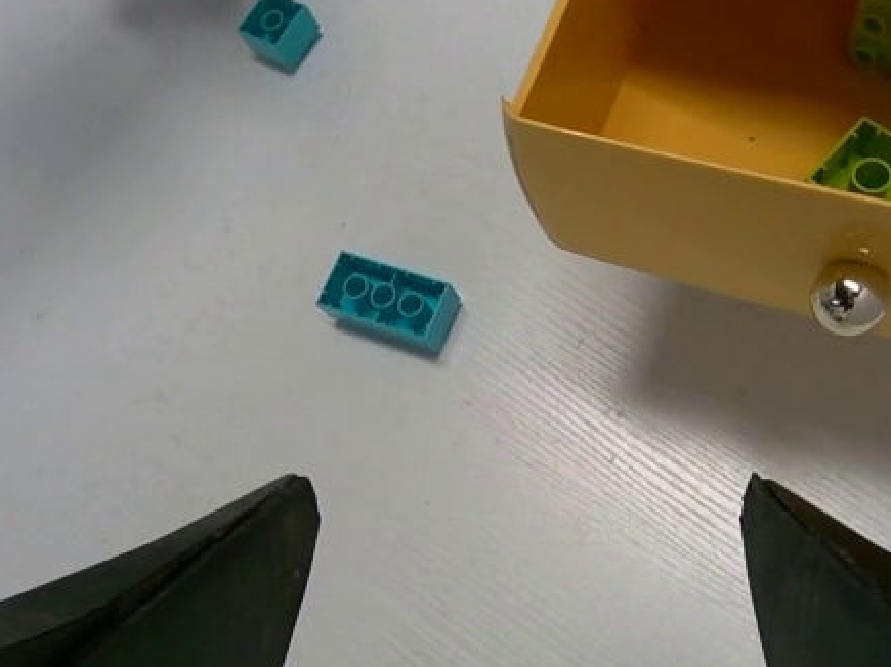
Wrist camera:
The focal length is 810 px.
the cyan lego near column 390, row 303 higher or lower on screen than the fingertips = higher
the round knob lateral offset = 8.9 centimeters right
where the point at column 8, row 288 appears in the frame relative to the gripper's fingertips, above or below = above
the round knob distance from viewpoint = 23.2 centimeters
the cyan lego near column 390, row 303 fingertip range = 26.8 centimeters
